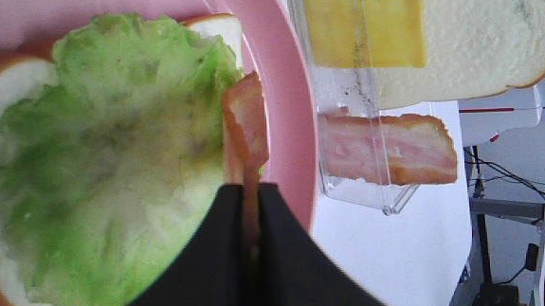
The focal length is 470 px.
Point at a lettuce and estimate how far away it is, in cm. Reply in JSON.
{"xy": [110, 171], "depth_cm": 15.3}
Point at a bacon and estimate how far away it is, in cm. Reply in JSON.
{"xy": [415, 142], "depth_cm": 27.8}
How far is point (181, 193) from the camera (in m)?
0.181
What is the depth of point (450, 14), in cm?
35.3
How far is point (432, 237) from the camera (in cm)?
53.6
